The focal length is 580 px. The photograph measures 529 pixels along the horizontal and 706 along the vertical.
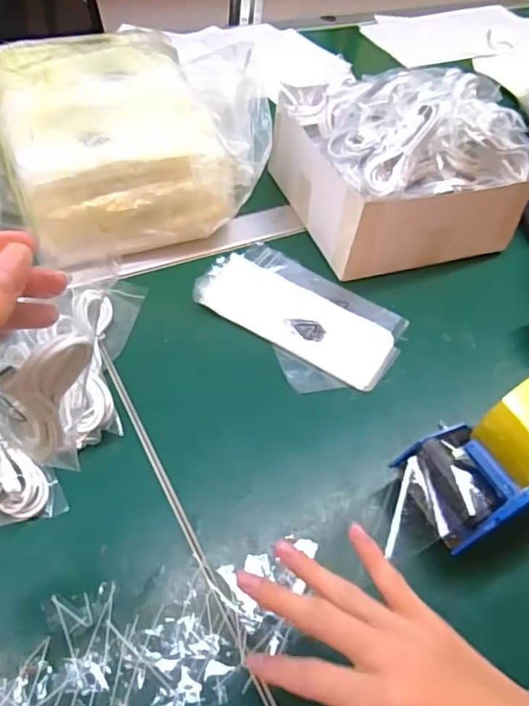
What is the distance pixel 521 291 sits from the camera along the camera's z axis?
0.589 meters

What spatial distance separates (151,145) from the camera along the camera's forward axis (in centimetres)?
50.5

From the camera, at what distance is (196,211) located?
21.67 inches

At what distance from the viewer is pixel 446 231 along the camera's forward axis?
574 mm

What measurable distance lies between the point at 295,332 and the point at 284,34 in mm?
615

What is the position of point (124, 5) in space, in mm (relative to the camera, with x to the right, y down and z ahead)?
(-366, -906, 1559)

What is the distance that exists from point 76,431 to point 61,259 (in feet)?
0.624

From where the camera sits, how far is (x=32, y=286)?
226 mm

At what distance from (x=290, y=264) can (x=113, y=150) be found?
0.193 m

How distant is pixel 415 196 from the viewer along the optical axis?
0.527 meters

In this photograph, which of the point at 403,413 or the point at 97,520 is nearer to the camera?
the point at 97,520

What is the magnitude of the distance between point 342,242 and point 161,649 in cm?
38.1

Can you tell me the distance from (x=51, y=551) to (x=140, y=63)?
1.441ft

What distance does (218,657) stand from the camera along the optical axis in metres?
0.346

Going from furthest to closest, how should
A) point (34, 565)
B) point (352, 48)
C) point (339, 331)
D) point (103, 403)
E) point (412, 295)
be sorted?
point (352, 48) > point (412, 295) > point (339, 331) > point (103, 403) > point (34, 565)

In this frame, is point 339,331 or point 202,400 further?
point 339,331

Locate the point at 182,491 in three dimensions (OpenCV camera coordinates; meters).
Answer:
(-0.060, 0.101, 0.415)

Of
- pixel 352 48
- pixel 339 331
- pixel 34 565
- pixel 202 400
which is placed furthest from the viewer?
pixel 352 48

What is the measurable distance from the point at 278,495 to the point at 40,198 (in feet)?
1.023

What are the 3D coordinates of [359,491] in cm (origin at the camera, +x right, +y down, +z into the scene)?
(7.2, 10.5, 43.2)

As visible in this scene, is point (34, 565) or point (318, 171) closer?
point (34, 565)

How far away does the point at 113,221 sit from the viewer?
522 millimetres

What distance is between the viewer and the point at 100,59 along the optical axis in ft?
1.829
